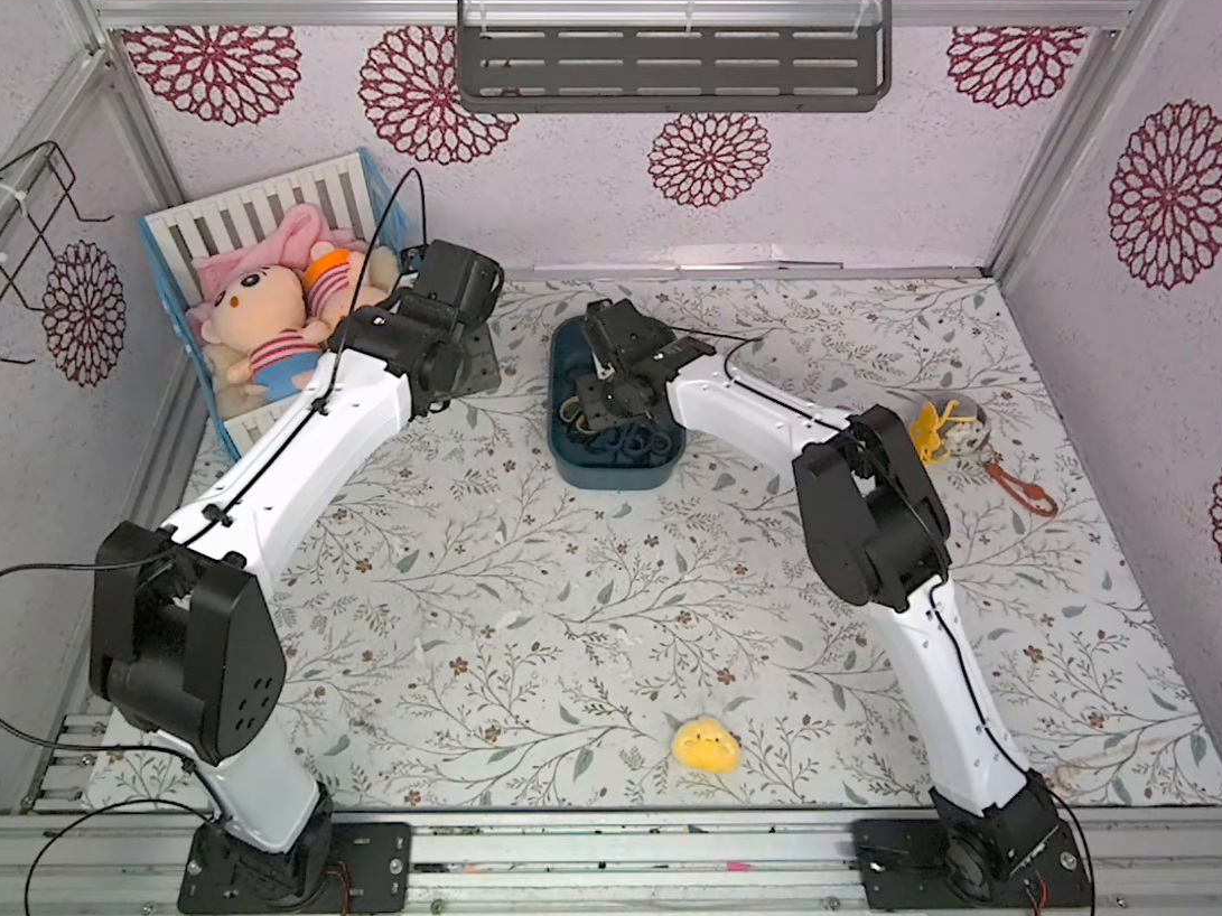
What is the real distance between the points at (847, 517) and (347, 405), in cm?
36.3
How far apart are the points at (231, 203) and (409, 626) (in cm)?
56.7
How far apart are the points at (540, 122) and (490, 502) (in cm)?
50.1
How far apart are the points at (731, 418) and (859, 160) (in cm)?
61.8
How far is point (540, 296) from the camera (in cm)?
122.5
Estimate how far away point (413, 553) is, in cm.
96.1
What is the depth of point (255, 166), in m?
1.130
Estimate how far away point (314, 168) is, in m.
1.084
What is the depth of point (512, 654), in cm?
88.3
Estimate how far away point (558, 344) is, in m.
1.079
